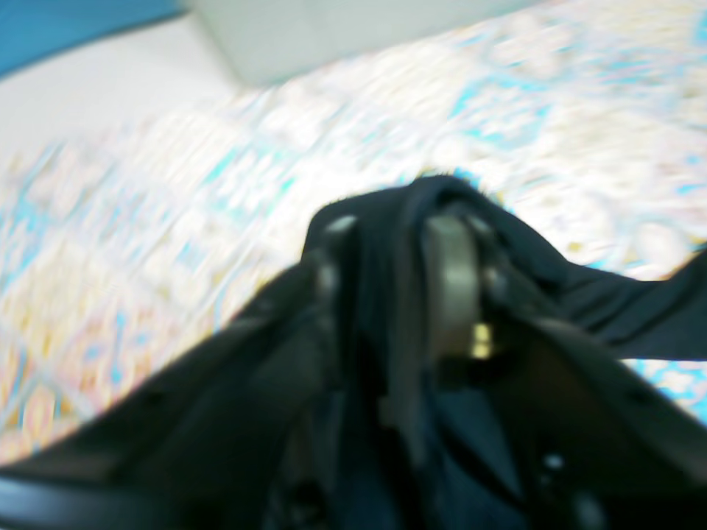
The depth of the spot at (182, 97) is 47.6 centimetres.
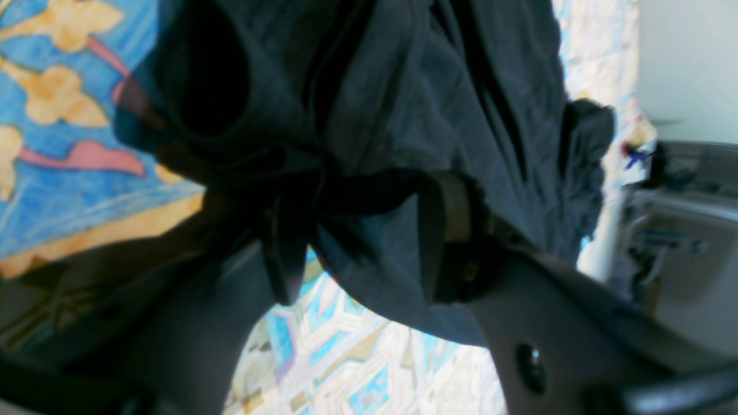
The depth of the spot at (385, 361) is 15.8 centimetres.
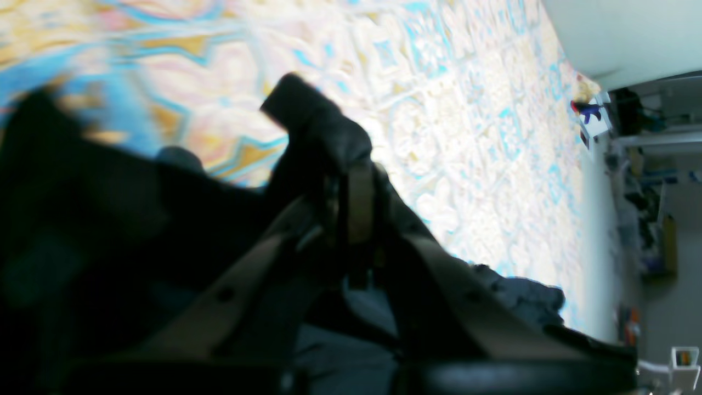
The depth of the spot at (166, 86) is 16.9 centimetres.
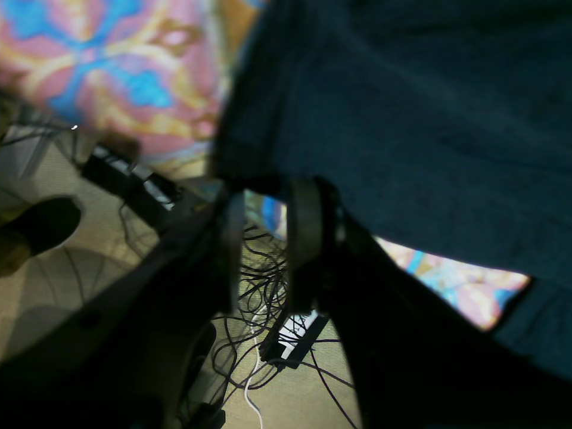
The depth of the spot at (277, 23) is 12.5 centimetres.
